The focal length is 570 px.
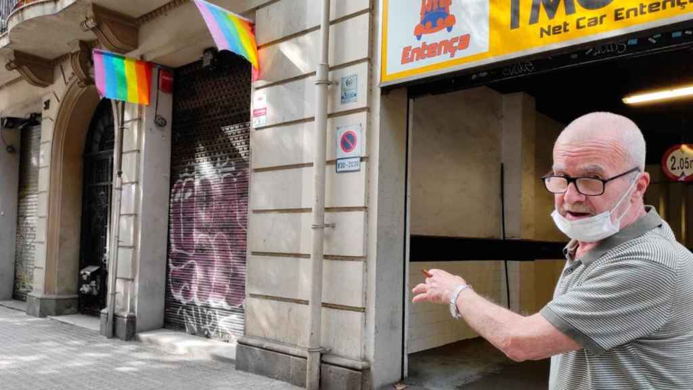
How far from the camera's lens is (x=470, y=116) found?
849cm

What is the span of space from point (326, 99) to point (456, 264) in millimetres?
3226

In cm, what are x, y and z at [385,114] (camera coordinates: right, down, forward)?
(41, -85, 596)

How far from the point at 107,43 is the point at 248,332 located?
5194 millimetres

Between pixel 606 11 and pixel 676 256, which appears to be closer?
pixel 676 256

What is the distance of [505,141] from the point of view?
9141mm

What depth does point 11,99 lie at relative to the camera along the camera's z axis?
13.5 meters

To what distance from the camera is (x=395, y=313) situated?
601 centimetres

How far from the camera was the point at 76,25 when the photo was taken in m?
9.63

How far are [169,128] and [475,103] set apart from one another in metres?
5.02

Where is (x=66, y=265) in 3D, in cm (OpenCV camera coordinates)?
(-568, 142, 1149)

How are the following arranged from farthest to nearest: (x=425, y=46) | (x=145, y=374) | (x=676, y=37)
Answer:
(x=145, y=374) > (x=425, y=46) > (x=676, y=37)

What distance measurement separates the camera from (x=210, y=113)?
892cm

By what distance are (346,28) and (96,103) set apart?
717 cm

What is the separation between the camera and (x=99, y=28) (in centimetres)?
876

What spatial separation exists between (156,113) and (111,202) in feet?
8.06

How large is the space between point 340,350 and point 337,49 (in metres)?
3.28

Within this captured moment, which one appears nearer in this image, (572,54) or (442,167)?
(572,54)

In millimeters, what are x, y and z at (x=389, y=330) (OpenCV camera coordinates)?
(449, 1418, 5922)

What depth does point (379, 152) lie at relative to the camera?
588cm

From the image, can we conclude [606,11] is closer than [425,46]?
Yes

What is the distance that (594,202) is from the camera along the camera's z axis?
5.94ft

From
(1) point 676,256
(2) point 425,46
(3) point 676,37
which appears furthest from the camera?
(2) point 425,46
